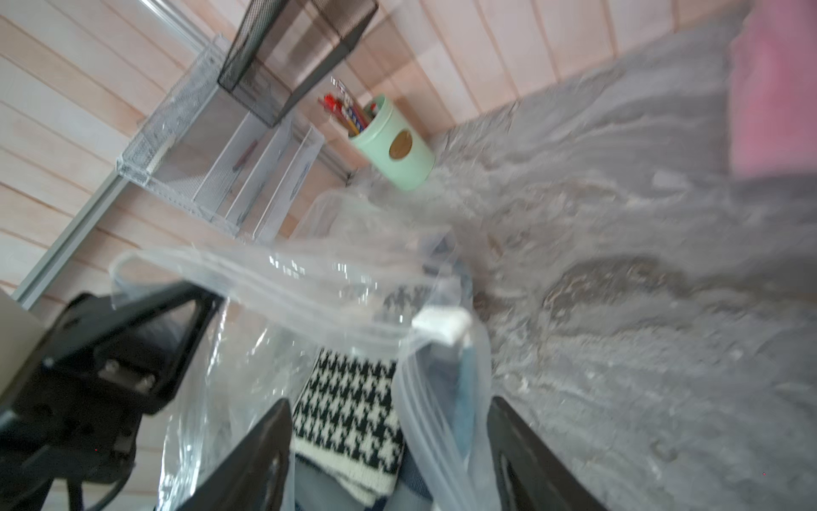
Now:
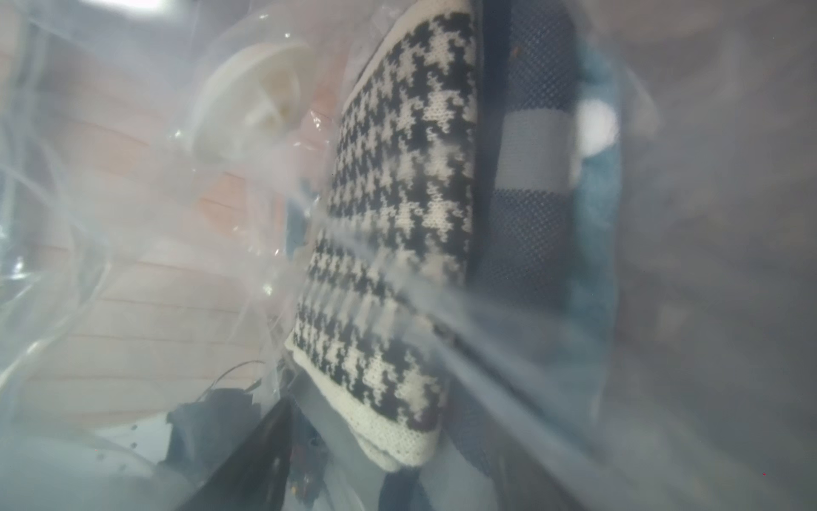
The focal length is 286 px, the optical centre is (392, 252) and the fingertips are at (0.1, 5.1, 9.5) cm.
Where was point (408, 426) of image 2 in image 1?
[383, 471]
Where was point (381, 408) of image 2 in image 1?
[370, 463]
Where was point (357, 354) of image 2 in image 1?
[356, 433]
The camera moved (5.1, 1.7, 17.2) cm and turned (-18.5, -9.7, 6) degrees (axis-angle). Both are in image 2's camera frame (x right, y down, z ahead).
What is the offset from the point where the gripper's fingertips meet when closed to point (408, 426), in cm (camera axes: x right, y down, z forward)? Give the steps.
Match in image 1: (383, 471)
Lens distortion: small, but non-square pixels can throw off triangulation
Estimated depth ≈ 13.7 cm
Right of the camera ≈ 0.8 cm
Down from the camera ≈ 7.8 cm
From the fingertips = (right, down, depth) − fingertips = (0.8, 7.8, 13.7) − (0.1, 5.1, 9.5) = (0.7, 2.7, 4.2) cm
Between the fingers? no
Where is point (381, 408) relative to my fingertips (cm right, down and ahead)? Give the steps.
Match in image 1: (370, 463)
Lens distortion: small, but non-square pixels can throw off triangulation
Estimated depth ≈ 14.8 cm
Right of the camera ≈ -0.5 cm
Down from the camera ≈ 7.5 cm
From the fingertips = (right, down, depth) − fingertips = (-0.5, 7.5, 14.8) − (0.1, 5.1, 9.5) = (-0.6, 2.4, 5.3) cm
Between the fingers? no
